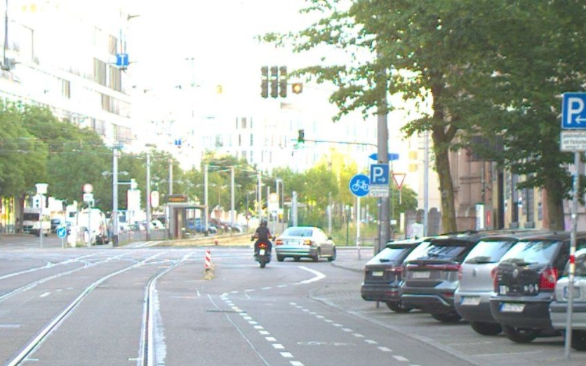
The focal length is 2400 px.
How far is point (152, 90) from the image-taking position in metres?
62.5

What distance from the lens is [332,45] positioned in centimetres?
4613

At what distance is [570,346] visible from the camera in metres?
30.8

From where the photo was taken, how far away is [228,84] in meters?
76.1

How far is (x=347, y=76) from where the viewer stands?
4710 centimetres

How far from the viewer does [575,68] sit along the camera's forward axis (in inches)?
1120
